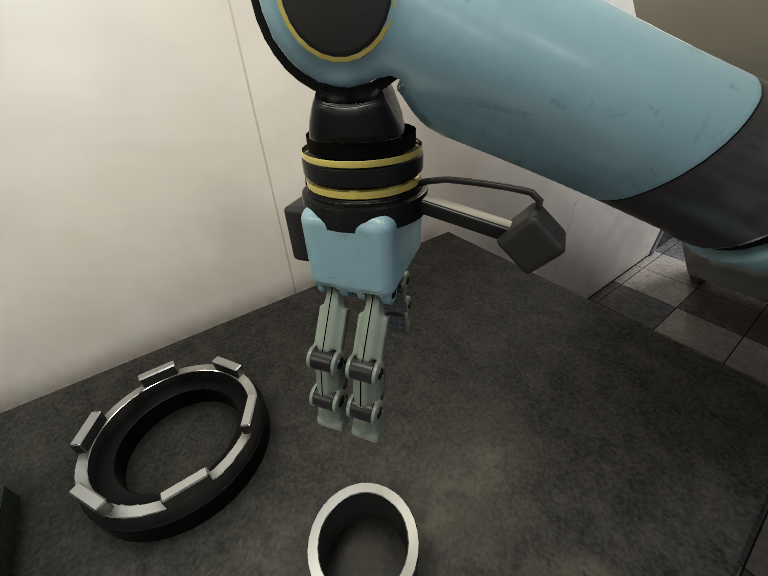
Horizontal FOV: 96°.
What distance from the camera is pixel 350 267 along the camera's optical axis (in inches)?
7.24

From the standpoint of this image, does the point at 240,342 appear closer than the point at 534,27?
No

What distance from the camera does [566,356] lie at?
55.3cm

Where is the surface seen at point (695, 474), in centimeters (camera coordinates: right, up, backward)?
(36.2, -21.7, -40.1)

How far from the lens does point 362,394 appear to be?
20.4 cm

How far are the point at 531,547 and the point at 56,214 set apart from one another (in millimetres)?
711

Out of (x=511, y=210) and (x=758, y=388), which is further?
(x=511, y=210)

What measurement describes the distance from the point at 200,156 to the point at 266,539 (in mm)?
531

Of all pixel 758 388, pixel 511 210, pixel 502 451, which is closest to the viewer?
pixel 502 451

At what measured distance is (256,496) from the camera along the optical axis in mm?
398

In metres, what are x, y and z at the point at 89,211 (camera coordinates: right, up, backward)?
(-0.420, 0.109, -0.492)

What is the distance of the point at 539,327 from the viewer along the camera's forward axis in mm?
610

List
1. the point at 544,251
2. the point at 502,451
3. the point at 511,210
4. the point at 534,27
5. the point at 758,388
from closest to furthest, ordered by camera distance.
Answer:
the point at 534,27
the point at 544,251
the point at 502,451
the point at 758,388
the point at 511,210

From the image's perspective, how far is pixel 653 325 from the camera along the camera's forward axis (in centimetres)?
186.4

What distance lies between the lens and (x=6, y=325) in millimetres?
495

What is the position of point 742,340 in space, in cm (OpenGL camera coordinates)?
(182.2, -26.7, -175.3)

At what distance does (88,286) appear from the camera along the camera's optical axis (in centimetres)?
53.3

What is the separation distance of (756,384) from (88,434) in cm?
88.8

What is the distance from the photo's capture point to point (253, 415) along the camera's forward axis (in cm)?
41.6

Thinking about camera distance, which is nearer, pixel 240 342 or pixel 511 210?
pixel 240 342

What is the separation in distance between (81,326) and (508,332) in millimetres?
704

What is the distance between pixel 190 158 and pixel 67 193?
0.163 metres

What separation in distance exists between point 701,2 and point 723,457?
1.963ft
